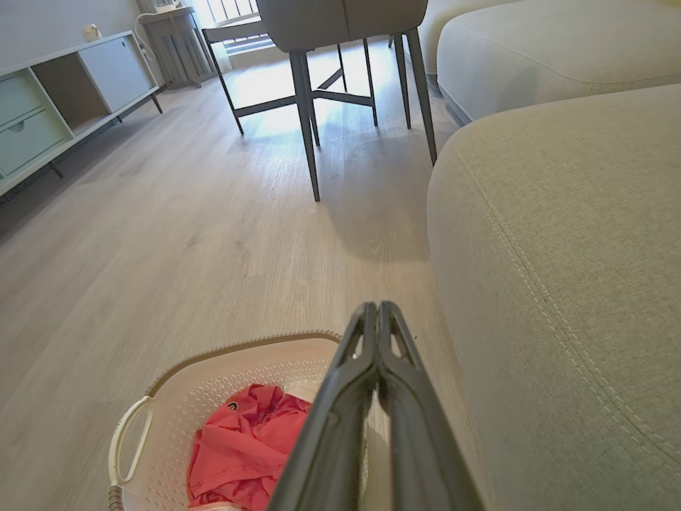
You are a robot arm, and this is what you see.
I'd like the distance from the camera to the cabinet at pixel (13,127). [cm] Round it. Roughly 150 centimeters.
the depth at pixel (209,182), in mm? That's 1421 millimeters.
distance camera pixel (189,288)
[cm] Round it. Approximately 91 centimeters.
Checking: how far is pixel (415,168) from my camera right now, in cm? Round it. Depth: 112 centimeters.
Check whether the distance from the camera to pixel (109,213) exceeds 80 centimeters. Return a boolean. true
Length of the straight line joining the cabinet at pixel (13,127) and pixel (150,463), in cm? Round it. Estimated: 171 centimeters.
